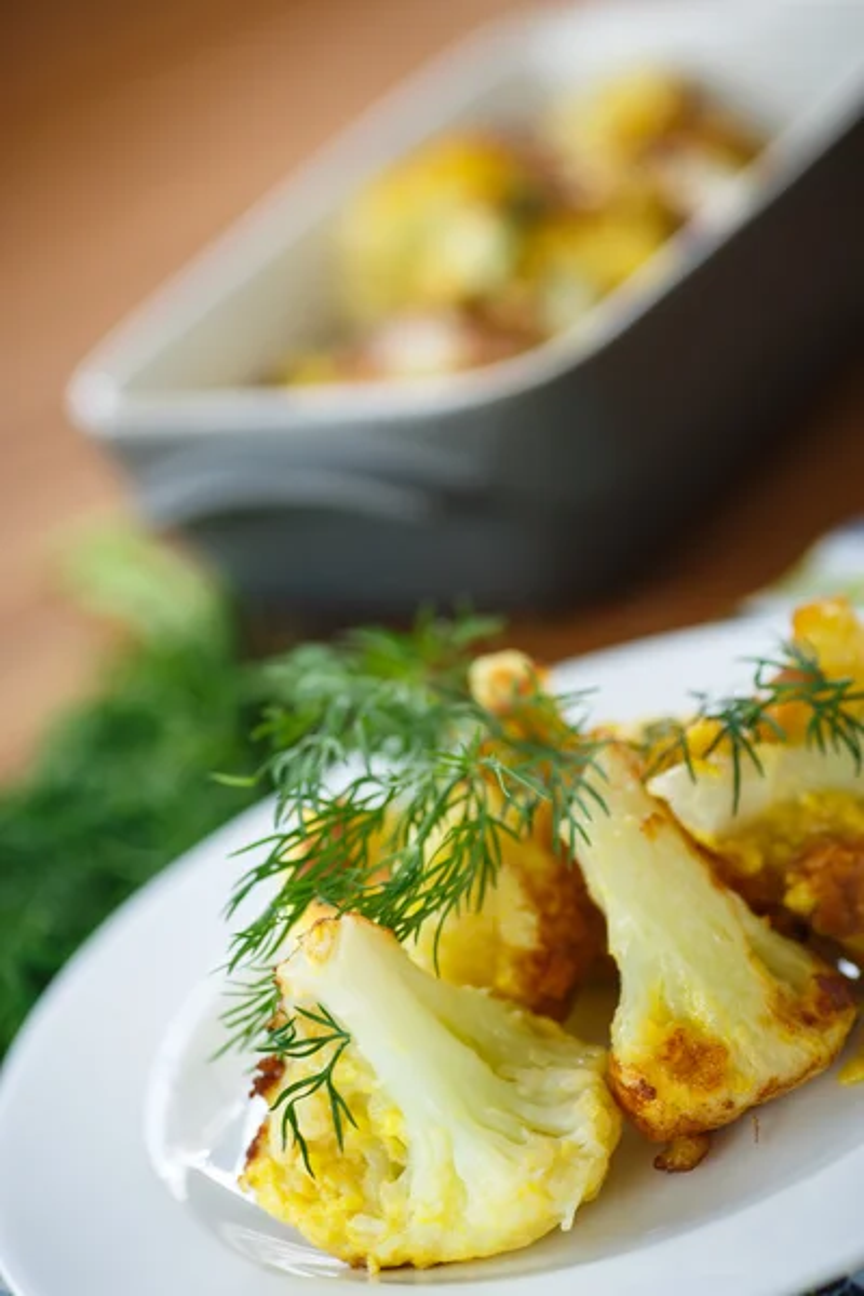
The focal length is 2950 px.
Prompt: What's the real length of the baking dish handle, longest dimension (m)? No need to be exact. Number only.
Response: 0.07

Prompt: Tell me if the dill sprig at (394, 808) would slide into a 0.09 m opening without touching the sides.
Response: yes

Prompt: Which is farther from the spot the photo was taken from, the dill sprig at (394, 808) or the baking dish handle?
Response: baking dish handle

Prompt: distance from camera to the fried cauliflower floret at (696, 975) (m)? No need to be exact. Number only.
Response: 0.46

